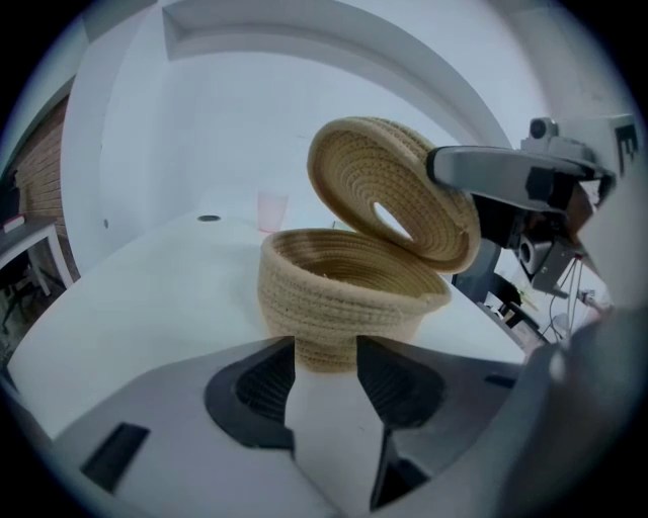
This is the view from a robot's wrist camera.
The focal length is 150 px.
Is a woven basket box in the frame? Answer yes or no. yes
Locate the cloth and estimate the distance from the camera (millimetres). not in frame
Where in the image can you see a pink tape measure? no pink tape measure in this image
